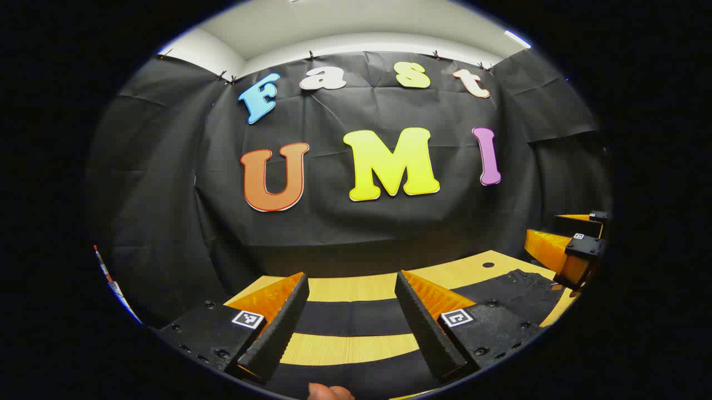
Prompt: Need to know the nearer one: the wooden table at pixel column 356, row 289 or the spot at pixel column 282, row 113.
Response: the wooden table at pixel column 356, row 289

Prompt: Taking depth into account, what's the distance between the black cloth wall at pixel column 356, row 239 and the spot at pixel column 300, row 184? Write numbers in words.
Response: thirty centimetres

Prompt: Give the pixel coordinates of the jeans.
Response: not in the image

